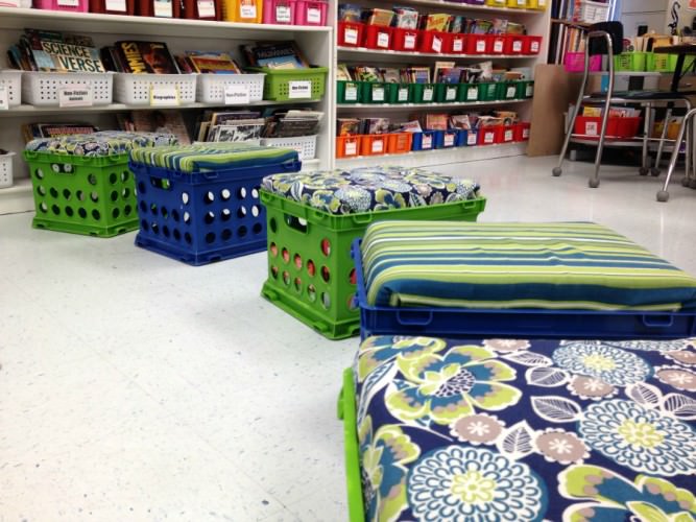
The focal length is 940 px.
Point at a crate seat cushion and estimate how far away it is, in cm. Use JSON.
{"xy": [370, 188], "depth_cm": 198.0}
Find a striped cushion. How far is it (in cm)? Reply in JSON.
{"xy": [212, 156], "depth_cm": 236.9}
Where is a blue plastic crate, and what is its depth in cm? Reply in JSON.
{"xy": [202, 211], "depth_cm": 237.1}
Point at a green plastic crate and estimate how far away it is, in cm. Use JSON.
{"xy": [328, 257], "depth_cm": 197.0}
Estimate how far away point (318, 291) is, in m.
2.018
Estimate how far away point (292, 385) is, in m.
1.823
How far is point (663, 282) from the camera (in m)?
1.570
